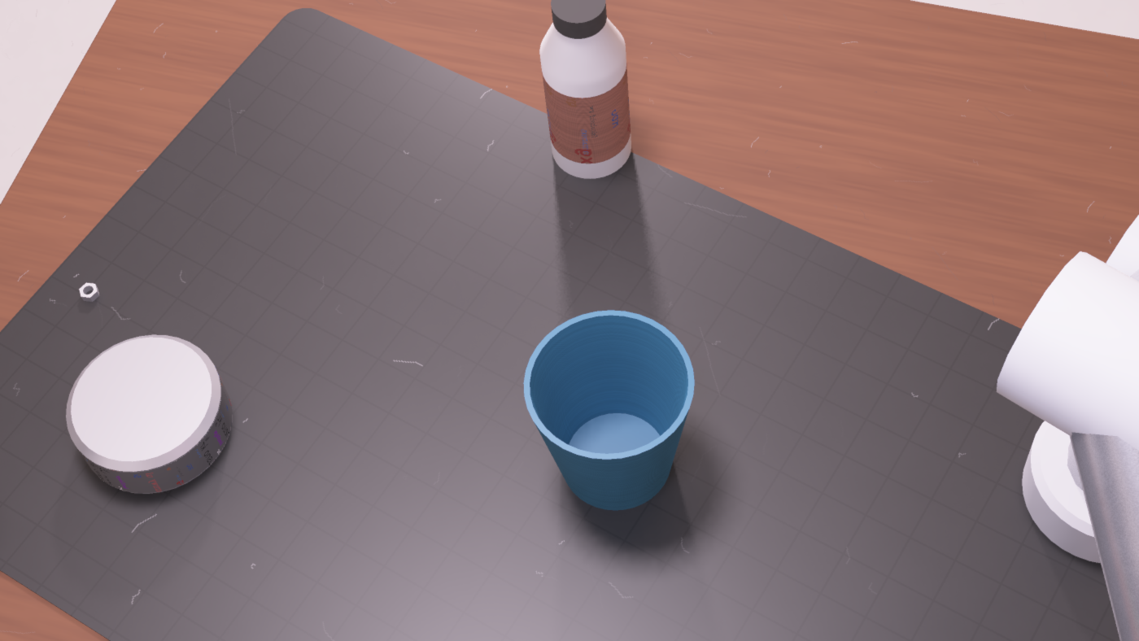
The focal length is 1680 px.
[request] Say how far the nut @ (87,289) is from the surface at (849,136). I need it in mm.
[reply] 464
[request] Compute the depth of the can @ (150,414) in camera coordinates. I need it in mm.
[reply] 907
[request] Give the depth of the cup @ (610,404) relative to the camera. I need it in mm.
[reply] 917
